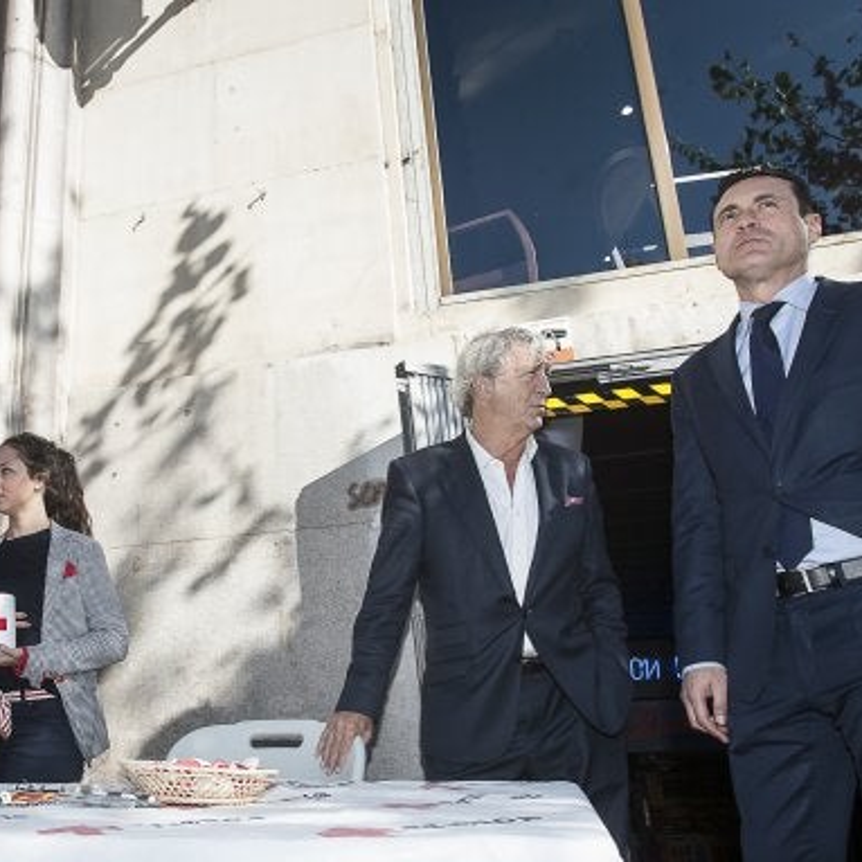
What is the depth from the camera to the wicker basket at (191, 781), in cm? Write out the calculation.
Opposite edges: (128, 781), (276, 781)
True size across the line of sight ≈ 23.9 cm
Size in the image = 276 − 128 = 148 px
Focal length ≈ 910 px
Depth = focal length × true size ÷ size in the image = 910 × 23.9 ÷ 148 = 147.0 cm
